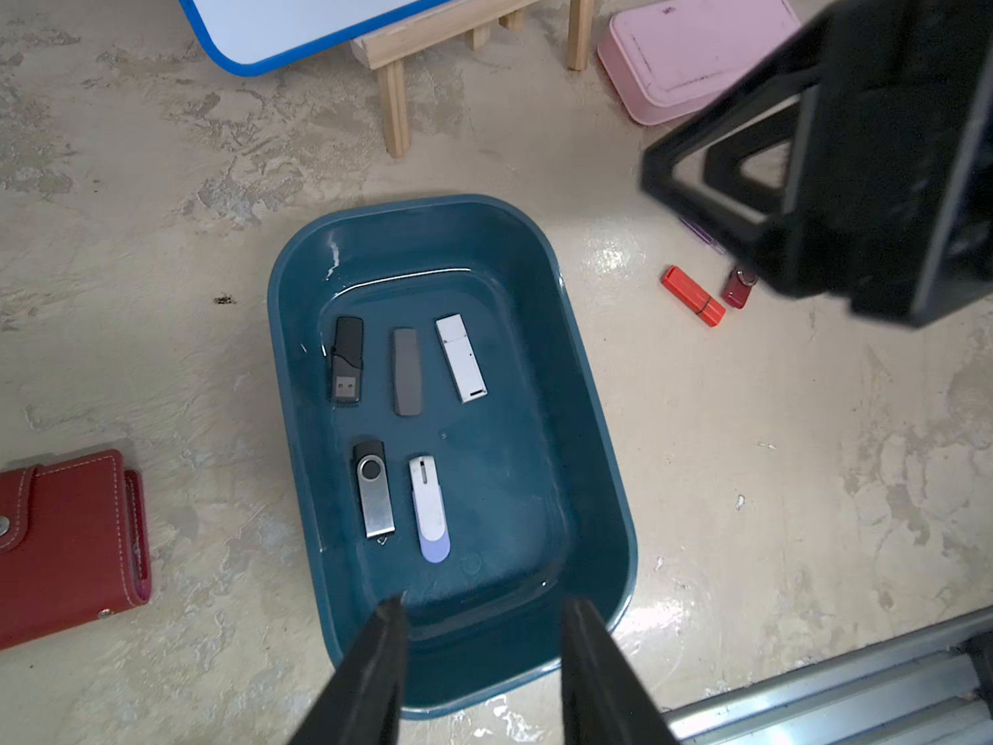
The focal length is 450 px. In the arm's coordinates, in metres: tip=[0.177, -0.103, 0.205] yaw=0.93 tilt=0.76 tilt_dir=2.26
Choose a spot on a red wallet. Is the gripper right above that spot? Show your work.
Red wallet: pixel (14, 556)
Spot straight below the gripper: (422, 544)
Gap right in the picture ~ -0.202 m
Gap up in the picture ~ -0.002 m
Picture right, in the arm's axes = (cos(yaw), sin(yaw)) = (cos(0.93), sin(0.93)) = (0.598, 0.802)
Picture up, in the arm's axes = (-sin(yaw), cos(yaw)) = (-0.802, 0.598)
Move = gap right * picture right + gap up * picture up = -0.202 * (0.598, 0.802) + (-0.002) * (-0.802, 0.598) = (-0.119, -0.163) m
New position = tip + move = (0.177, -0.103) + (-0.119, -0.163) = (0.058, -0.266) m
Distance to move = sqrt((-0.119)**2 + (-0.163)**2) = 0.202 m
Lined up (within 0.02 m)? 0.202 >= 0.02, so no
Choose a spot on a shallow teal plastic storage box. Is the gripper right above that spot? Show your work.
Shallow teal plastic storage box: pixel (408, 263)
Spot straight below the gripper: (422, 544)
Gap right in the picture ~ -0.017 m
Gap up in the picture ~ 0.167 m
Picture right, in the arm's axes = (cos(yaw), sin(yaw)) = (cos(0.93), sin(0.93)) = (0.598, 0.802)
Picture up, in the arm's axes = (-sin(yaw), cos(yaw)) = (-0.802, 0.598)
Move = gap right * picture right + gap up * picture up = -0.017 * (0.598, 0.802) + 0.167 * (-0.802, 0.598) = (-0.144, 0.086) m
New position = tip + move = (0.177, -0.103) + (-0.144, 0.086) = (0.033, -0.017) m
Distance to move = sqrt((-0.144)**2 + 0.086**2) = 0.168 m
Lined up (within 0.02 m)? 0.168 >= 0.02, so no
